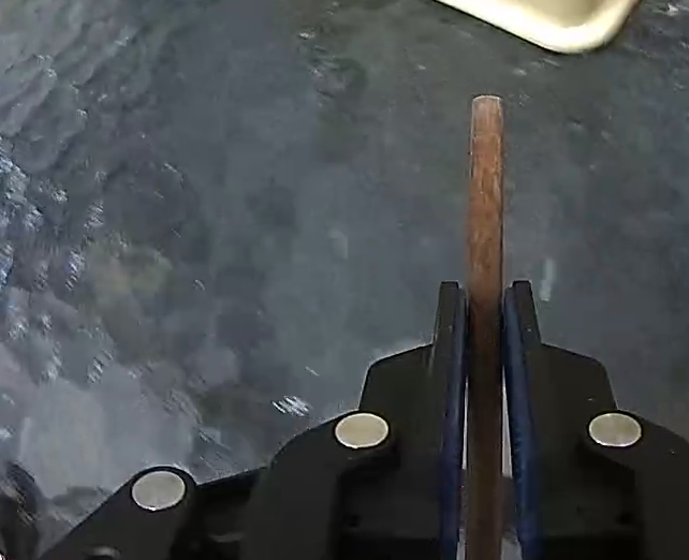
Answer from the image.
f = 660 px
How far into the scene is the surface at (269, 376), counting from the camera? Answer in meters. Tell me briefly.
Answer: The depth is 0.141 m.
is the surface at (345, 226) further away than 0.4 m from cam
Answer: No
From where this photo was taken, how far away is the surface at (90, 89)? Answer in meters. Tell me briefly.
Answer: 0.186 m.
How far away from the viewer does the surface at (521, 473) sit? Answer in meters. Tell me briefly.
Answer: 0.081 m, roughly.
